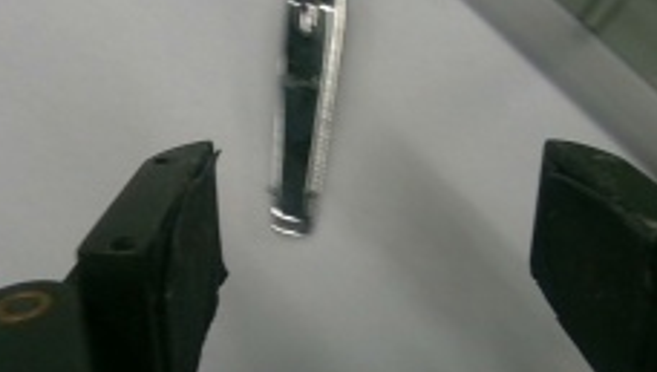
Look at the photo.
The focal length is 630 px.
distance from camera to the small metal nail clipper at [306, 108]? Answer in a sentence. Answer: From the look of it, the small metal nail clipper at [306, 108] is 13.7 centimetres from the camera.
How far away does the spot at [249, 315] sit from the point where this was shot? Answer in a sentence. Answer: From the viewpoint of this photo, the spot at [249, 315] is 14.0 centimetres away.
From the camera's point of view, is the spot at [525, 191] more than 8 centimetres away? Yes or no? Answer: Yes.
distance from camera to the spot at [64, 148]? Answer in a sentence. Answer: From the look of it, the spot at [64, 148] is 15.0 centimetres from the camera.
From this vantage point, how far off is the spot at [240, 59]? Answer in a sentence. Answer: Relative to the camera, the spot at [240, 59] sits at a depth of 14.7 centimetres.
distance the spot at [240, 59] and the small metal nail clipper at [306, 108]
Answer in a sentence. Answer: Measured point to point, the spot at [240, 59] and the small metal nail clipper at [306, 108] are 2.3 centimetres apart.
